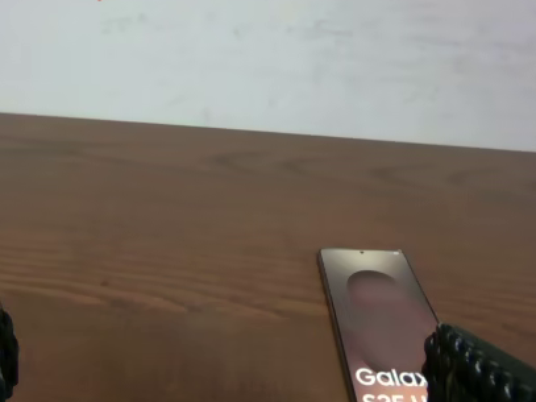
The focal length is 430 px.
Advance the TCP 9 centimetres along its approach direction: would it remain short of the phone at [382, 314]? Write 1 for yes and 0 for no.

1

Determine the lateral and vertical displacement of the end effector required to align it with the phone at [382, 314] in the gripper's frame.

Right: 11.3 centimetres and down: 14.5 centimetres.

